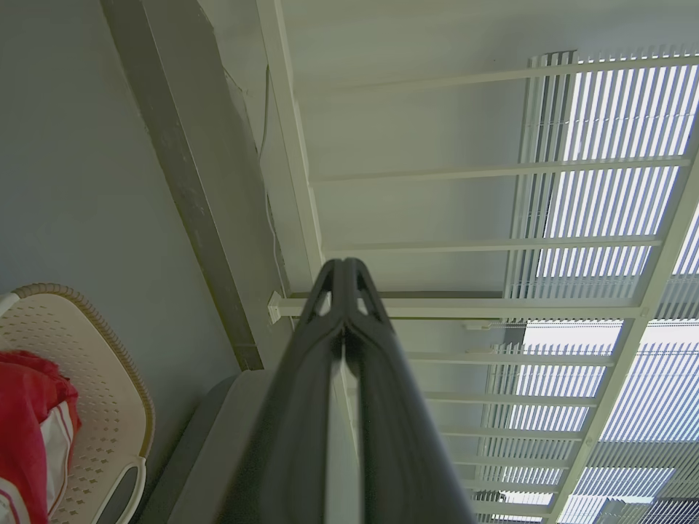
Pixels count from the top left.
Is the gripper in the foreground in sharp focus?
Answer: No, the gripper looks blurry, especially toward the bottom of the photo.
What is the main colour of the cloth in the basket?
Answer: The cloth is mainly red.
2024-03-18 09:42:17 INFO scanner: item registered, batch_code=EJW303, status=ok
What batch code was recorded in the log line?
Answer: EJW303
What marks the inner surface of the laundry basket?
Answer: It is dotted with many small holes.
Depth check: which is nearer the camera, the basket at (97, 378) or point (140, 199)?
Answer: the basket at (97, 378)
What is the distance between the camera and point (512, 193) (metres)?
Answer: about 1.008 meters
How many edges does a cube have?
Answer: A cube has twelve edges.
